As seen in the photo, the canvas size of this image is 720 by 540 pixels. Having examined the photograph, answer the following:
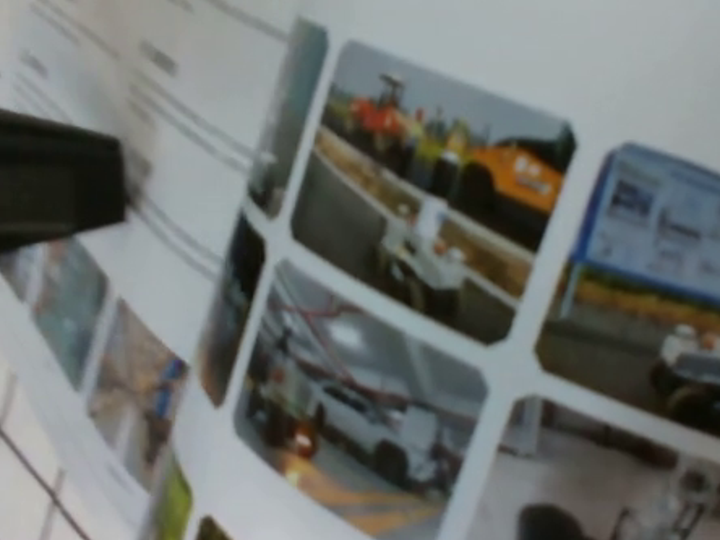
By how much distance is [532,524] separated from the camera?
0.350 feet

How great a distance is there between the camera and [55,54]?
0.360m

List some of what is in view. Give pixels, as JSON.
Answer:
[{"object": "page", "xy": [620, 20]}]

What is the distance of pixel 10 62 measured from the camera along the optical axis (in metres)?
0.394

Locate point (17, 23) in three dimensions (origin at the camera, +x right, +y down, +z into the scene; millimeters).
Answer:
(-132, -95, 390)

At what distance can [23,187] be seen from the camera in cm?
27.6

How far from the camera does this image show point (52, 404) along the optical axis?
334mm

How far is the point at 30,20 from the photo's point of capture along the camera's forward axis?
380 millimetres

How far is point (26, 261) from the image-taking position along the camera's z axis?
13.94 inches

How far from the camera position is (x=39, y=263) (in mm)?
345
